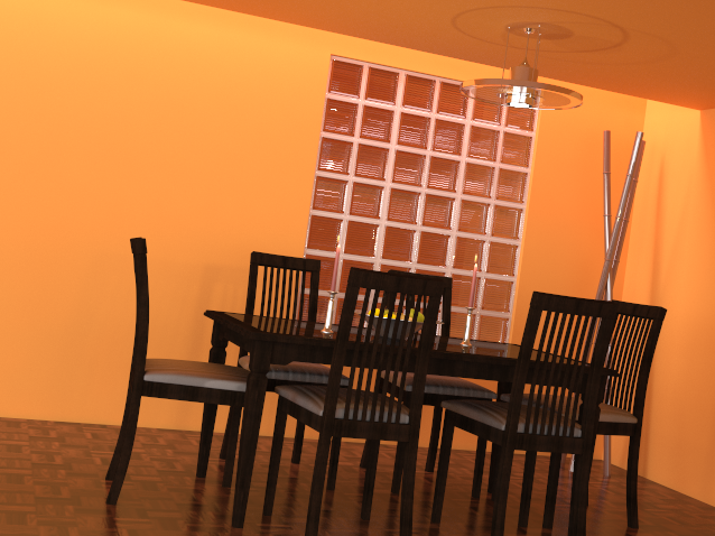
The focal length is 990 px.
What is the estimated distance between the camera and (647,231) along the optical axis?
4.85 meters

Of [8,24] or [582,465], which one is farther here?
[8,24]

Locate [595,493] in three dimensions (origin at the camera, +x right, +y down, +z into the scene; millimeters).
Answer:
(977, 925, 4130)

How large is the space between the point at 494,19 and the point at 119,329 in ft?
6.52

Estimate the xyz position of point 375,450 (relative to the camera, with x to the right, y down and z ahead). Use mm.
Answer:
(59, 584, 3218)

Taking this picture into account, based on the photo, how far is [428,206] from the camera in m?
4.62

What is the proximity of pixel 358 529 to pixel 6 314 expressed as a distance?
180 cm

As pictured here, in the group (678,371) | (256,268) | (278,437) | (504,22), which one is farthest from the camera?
(678,371)

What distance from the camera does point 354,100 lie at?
4.48 metres

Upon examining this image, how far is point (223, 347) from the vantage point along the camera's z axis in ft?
11.4

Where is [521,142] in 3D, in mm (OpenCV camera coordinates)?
(790, -602, 4769)

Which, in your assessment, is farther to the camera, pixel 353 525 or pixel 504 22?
pixel 504 22

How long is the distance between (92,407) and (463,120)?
2.11m

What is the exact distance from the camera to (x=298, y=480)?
3640mm

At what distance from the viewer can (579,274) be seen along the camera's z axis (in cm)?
489

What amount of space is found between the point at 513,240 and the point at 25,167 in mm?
2250

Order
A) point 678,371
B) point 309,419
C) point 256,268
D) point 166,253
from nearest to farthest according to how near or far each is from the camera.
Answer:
point 309,419, point 256,268, point 166,253, point 678,371

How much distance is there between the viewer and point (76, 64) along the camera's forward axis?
404 cm

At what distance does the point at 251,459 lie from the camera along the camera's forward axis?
293 centimetres

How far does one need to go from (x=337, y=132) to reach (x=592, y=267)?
4.79 feet

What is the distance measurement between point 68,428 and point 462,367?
68.0 inches

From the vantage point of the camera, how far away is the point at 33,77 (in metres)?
3.99

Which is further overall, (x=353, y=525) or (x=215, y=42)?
(x=215, y=42)
